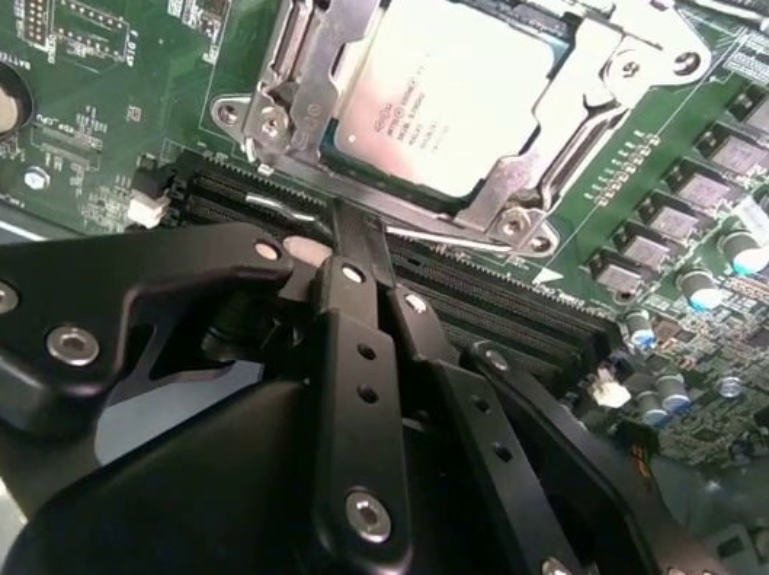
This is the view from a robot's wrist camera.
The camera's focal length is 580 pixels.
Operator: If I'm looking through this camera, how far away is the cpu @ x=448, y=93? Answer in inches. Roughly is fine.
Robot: Maybe 5 inches.
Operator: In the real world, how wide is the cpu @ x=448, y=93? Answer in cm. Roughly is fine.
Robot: That'd be about 4 centimetres.
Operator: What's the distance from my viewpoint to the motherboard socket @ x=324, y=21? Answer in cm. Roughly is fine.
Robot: I'd estimate 13 centimetres.
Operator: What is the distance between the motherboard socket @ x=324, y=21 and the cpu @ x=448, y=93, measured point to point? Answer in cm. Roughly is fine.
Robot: Just about 3 centimetres.
